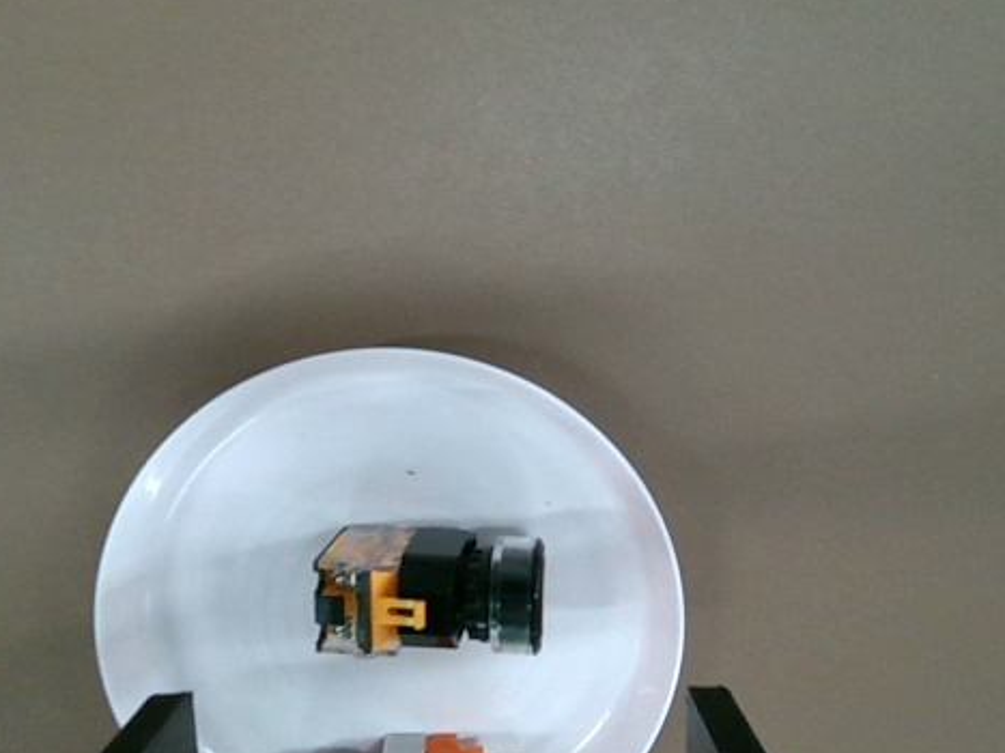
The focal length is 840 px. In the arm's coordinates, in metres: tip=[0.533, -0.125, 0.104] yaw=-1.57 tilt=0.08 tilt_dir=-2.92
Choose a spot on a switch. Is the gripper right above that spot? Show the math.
Switch: pixel (427, 592)
Spot straight below the gripper: (450, 549)
Offset right in the image ~ -0.007 m
Offset up in the image ~ -0.009 m
Image right, in the arm's axes = (cos(yaw), sin(yaw)) = (cos(-1.57), sin(-1.57)) = (0.001, -1.000)
Image up, in the arm's axes = (-sin(yaw), cos(yaw)) = (1.000, 0.001)
Move = offset right * image right + offset up * image up = -0.007 * (0.001, -1.000) + (-0.009) * (1.000, 0.001) = (-0.009, 0.007) m
Goal = tip + move = (0.533, -0.125) + (-0.009, 0.007) = (0.524, -0.118) m
Distance to move = sqrt((-0.009)**2 + 0.007**2) = 0.011 m
Lined up (within 0.02 m)? 0.011 < 0.02, so yes
